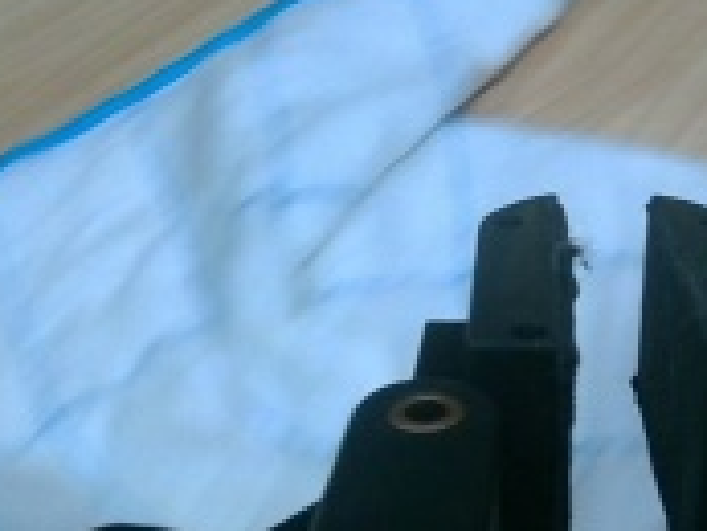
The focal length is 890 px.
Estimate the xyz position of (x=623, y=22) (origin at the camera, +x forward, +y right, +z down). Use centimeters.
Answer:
(25.3, 8.0, -7.3)

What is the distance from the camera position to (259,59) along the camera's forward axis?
10.38 inches

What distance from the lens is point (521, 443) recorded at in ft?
0.252

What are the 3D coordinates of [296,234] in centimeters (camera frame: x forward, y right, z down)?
(23.6, -1.4, -0.8)

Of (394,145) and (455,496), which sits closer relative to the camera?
(455,496)

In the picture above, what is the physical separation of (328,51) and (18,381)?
11.9cm

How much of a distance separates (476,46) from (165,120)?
0.093 m

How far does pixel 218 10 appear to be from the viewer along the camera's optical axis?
0.983 feet

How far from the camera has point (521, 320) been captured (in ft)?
0.263

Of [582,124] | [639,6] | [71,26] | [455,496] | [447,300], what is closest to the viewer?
[455,496]

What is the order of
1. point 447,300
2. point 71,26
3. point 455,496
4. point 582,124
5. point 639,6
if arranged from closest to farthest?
point 455,496, point 447,300, point 582,124, point 639,6, point 71,26

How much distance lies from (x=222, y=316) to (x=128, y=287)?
0.028 metres

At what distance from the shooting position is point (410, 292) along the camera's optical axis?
21.6cm

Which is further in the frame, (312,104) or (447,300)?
(312,104)

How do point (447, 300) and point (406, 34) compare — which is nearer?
point (447, 300)

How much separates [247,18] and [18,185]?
84 millimetres

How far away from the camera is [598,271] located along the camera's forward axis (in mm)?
202

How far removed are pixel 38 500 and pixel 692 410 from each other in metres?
0.172

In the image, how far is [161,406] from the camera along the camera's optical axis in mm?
218

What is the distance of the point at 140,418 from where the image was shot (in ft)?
0.714

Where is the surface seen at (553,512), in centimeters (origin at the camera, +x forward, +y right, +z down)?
(7.7, 1.8, 2.2)

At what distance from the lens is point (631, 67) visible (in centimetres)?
24.2

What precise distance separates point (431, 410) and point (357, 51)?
20.1 centimetres
